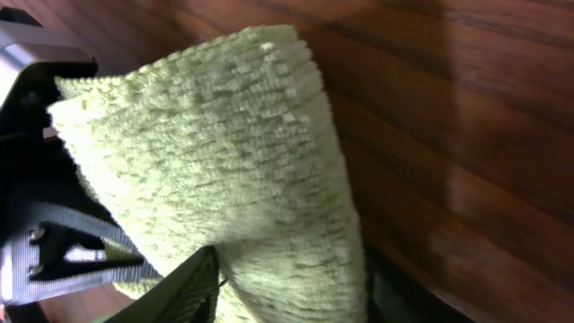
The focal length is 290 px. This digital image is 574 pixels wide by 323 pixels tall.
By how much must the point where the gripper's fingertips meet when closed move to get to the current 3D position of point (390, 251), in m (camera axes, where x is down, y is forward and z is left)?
(-0.004, 0.002, -0.036)

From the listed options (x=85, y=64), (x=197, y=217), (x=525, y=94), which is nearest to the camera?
(x=525, y=94)

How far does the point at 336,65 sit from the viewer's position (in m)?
0.096

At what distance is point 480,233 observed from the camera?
0.081m

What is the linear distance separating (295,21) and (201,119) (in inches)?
2.10

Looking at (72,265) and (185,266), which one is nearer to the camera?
(185,266)

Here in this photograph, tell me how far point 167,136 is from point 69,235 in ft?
0.346

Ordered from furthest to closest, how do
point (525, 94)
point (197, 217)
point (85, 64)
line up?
point (85, 64)
point (197, 217)
point (525, 94)

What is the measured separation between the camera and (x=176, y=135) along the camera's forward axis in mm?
80

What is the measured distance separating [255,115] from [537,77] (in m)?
0.068

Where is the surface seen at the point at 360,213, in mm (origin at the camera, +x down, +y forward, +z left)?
(18, 100, -26)

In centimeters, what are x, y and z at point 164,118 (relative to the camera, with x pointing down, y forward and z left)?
(-1.1, 7.9, 3.3)

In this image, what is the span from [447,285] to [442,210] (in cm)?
2.4

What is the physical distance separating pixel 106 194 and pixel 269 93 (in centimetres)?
7.5

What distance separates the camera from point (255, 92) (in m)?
0.071

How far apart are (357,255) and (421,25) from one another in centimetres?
6.6

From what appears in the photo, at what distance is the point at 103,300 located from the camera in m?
0.256

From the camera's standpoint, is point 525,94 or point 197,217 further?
point 197,217

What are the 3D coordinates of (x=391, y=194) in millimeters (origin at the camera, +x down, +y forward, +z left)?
(11, 93, -34)

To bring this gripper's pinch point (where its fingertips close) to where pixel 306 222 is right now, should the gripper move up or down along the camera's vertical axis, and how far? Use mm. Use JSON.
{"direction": "up", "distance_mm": 18}

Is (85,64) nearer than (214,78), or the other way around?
(214,78)

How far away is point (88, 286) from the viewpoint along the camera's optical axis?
14.5cm

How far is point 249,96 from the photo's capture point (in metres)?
0.071

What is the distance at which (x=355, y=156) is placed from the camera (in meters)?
0.098

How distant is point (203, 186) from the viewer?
0.084 metres

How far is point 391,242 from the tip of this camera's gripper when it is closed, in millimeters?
36

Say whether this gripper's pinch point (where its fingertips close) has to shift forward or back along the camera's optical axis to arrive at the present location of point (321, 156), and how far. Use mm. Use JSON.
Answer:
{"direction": "back", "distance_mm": 20}
